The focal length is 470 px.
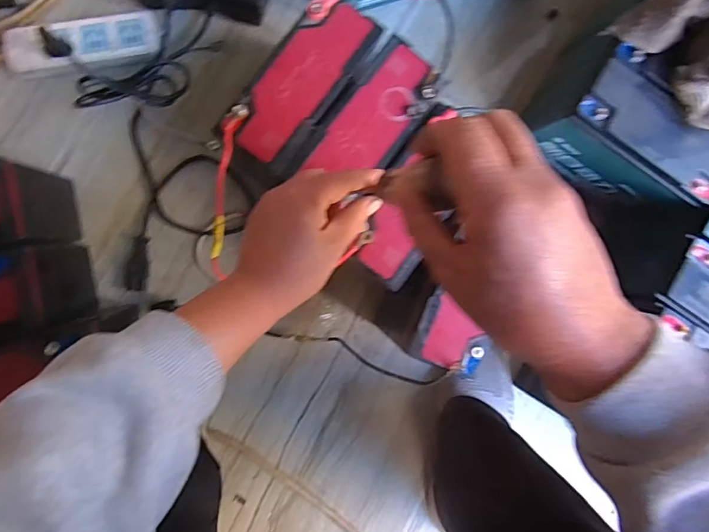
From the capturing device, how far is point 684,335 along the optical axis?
19.76 inches

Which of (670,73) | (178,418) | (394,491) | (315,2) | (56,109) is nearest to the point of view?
(178,418)

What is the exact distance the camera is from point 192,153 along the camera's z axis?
57.2 centimetres

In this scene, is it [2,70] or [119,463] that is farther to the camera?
[2,70]

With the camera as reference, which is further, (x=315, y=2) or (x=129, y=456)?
(x=315, y=2)

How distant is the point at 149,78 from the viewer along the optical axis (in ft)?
1.672

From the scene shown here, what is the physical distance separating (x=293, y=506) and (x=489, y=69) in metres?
0.627

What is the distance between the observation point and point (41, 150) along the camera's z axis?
535 millimetres

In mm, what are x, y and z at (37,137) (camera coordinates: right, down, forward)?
(-384, -155, 536)

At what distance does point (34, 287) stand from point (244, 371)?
25.3 cm

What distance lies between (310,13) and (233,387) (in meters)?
0.429

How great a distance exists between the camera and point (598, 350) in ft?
0.723

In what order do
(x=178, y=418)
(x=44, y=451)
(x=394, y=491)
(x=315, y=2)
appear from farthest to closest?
(x=394, y=491), (x=315, y=2), (x=178, y=418), (x=44, y=451)

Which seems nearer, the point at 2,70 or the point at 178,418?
the point at 178,418

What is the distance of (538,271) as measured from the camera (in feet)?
0.698

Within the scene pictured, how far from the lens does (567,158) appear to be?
1.870ft

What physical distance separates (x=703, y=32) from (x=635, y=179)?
153 millimetres

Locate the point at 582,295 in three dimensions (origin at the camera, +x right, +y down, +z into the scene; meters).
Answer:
(0.100, 0.012, 0.219)

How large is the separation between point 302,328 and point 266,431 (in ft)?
0.439

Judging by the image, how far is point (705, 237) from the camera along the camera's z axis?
50.8 centimetres

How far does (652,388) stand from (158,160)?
1.754 feet

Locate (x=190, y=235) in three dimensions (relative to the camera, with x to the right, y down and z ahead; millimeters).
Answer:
(-202, -39, 566)

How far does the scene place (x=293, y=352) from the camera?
595 mm
